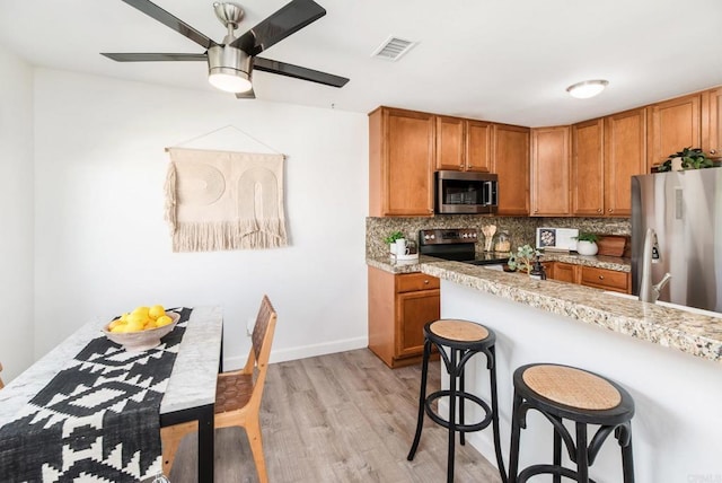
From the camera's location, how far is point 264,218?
295 cm

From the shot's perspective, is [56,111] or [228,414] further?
[56,111]

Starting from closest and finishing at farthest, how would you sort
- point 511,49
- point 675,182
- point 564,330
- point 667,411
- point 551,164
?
1. point 667,411
2. point 564,330
3. point 511,49
4. point 675,182
5. point 551,164

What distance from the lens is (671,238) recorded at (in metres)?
2.45

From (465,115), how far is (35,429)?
146 inches

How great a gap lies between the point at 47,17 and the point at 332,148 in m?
2.06

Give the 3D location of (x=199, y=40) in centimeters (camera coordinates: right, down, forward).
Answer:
(-75, -93, 148)

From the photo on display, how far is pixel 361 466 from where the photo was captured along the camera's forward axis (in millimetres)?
1776

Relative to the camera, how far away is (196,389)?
120 centimetres

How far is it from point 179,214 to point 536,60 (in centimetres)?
294

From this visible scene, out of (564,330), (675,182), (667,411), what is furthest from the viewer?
(675,182)

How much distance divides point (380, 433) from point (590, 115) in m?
3.68

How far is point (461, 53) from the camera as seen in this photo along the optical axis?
208cm

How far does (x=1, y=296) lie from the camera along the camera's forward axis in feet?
6.55

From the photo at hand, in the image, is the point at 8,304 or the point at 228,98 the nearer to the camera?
the point at 8,304

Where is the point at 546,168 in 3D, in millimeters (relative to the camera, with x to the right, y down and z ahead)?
(2198, -862, 3781)

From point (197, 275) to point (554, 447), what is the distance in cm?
270

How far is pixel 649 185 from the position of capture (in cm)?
261

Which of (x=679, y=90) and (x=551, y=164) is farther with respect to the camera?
(x=551, y=164)

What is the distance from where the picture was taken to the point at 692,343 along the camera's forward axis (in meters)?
0.82

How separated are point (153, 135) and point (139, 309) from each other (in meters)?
1.65

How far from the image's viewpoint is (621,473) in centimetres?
116

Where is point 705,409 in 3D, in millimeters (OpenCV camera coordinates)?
(1018, 495, 943)
